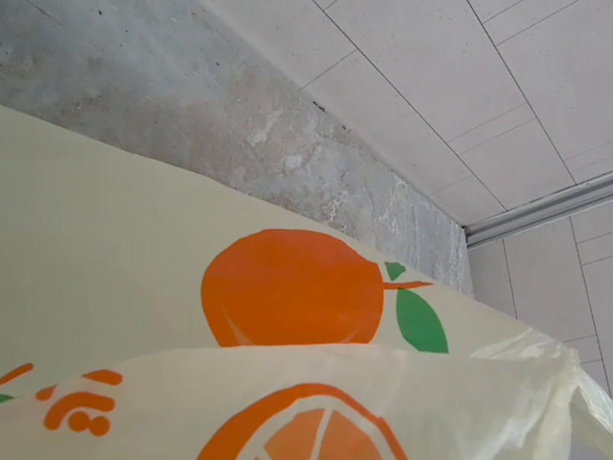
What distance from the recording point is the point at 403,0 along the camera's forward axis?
19.95 inches

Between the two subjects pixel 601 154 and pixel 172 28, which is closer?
pixel 172 28

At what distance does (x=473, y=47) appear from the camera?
54.7 centimetres

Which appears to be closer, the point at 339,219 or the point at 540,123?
the point at 339,219

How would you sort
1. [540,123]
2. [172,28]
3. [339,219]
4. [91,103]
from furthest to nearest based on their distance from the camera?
[540,123] > [339,219] > [172,28] > [91,103]

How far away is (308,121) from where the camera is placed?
54.6 centimetres

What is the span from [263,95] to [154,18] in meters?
0.113

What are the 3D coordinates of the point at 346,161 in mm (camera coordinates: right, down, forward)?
(49, -71, 584)

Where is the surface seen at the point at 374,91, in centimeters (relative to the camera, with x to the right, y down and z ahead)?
(8.4, -15.1, 60.5)

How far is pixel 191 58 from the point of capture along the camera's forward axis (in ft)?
1.451

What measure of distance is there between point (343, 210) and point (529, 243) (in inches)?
16.77

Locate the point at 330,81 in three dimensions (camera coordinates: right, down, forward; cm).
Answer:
(3.1, -15.6, 59.1)

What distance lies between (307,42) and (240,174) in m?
0.185

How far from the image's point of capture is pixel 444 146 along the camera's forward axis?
687mm

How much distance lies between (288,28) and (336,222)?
0.620ft

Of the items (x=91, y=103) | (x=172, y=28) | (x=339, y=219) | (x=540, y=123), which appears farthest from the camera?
(x=540, y=123)

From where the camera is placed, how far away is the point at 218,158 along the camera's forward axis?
42.9cm

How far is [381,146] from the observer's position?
68.4cm

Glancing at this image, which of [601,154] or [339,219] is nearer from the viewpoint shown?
[339,219]

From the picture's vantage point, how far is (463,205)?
810 mm

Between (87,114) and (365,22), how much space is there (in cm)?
29.7

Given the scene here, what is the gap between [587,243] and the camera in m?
0.744

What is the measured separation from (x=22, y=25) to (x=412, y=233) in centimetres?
45.9
